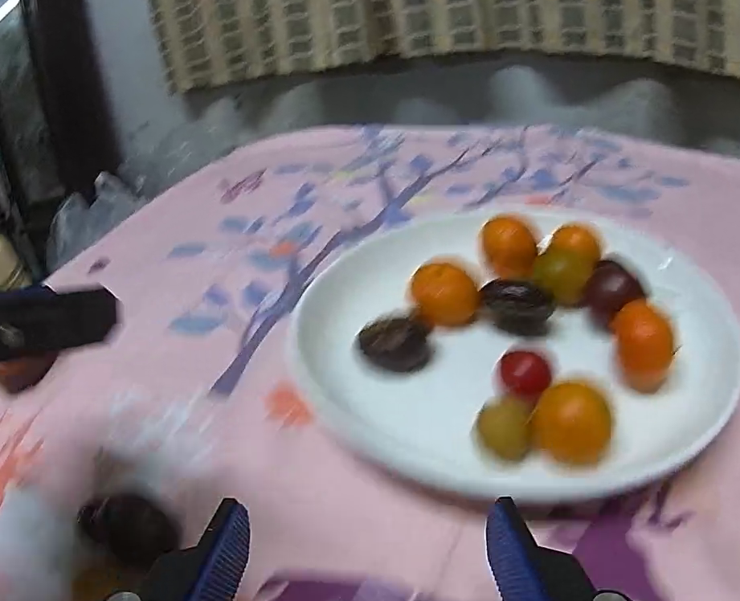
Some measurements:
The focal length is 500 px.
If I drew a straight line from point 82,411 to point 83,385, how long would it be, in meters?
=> Around 0.03 m
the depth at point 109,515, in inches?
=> Around 7 in
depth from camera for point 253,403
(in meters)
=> Around 0.27 m
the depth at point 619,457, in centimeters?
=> Around 19 cm
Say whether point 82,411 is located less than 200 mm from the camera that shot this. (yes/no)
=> No
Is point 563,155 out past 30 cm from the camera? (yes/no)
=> Yes
